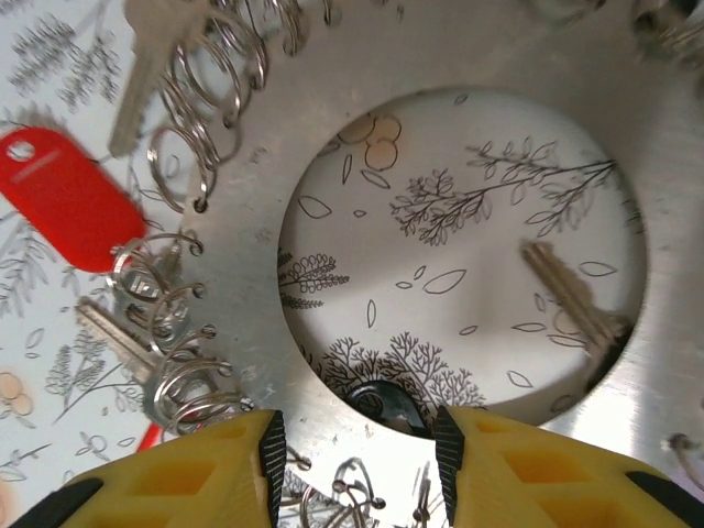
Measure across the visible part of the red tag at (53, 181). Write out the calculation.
Real span ≈ 4.4 cm
Edges: (7, 134), (115, 246)
Span in the image = √((115 − 7)² + (246 − 134)²) = 156 px
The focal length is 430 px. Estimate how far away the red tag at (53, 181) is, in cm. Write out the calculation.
Distance = focal length × real span / span in the image = 430 × 4.4 / 156 = 12.1 cm
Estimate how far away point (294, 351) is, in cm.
12.0
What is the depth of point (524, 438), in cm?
7.3
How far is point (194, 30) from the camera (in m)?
0.110
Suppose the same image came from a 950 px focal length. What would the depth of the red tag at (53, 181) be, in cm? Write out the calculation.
Distance = focal length × real span / span in the image = 950 × 4.4 / 156 = 26.8 cm
